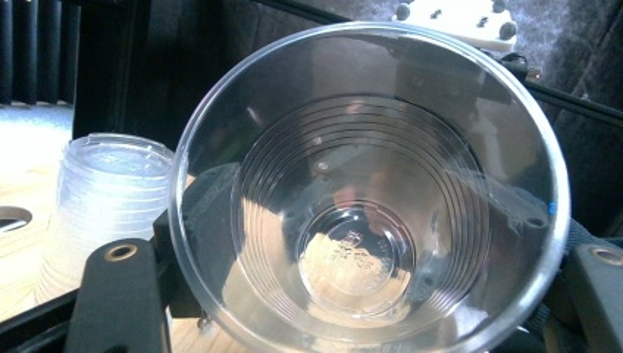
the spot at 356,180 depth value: 0.135 metres
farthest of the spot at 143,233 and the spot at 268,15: The spot at 268,15
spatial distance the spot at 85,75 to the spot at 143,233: 1.425 metres
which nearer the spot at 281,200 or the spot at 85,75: The spot at 281,200
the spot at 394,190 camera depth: 0.128 metres
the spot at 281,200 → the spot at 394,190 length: 0.046 metres
